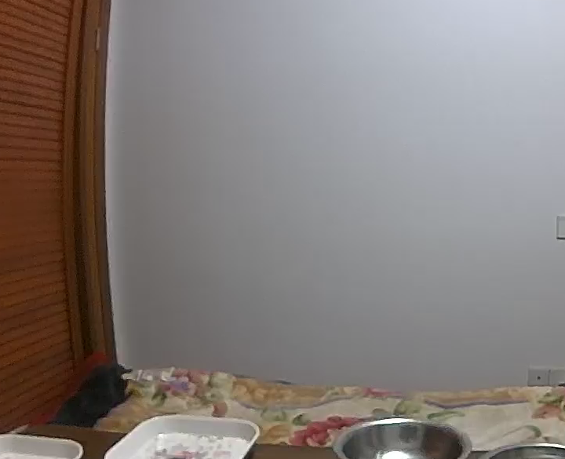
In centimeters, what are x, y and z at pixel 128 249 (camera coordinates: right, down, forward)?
(-70.8, 7.6, 260.3)

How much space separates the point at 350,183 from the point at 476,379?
36.77 inches

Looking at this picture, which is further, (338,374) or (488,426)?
(338,374)

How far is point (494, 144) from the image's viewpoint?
2132 millimetres

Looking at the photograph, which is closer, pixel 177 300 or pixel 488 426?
pixel 488 426

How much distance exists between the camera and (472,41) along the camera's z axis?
2142mm

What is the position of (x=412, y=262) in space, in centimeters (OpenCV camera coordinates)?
(50.7, 12.6, 223.8)

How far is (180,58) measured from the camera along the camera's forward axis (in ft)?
8.214

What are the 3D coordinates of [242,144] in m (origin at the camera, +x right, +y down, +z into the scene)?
(-0.174, -0.356, 2.426)

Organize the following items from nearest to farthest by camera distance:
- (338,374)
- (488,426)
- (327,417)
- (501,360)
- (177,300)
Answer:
(488,426)
(327,417)
(501,360)
(338,374)
(177,300)

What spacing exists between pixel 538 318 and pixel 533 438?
1045 mm

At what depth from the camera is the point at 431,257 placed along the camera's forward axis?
2215mm

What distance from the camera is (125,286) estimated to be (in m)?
2.615

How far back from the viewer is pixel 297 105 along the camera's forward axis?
2.353 meters

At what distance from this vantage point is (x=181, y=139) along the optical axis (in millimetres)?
2506

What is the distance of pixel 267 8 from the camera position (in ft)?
7.810

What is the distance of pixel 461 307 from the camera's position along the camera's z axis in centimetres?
218.6

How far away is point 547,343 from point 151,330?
67.51 inches

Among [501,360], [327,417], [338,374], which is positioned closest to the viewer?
[327,417]

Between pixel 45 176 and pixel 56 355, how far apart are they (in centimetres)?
45.1

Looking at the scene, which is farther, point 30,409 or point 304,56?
point 304,56

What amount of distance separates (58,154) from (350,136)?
3.993 ft

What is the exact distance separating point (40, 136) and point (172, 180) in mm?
1173
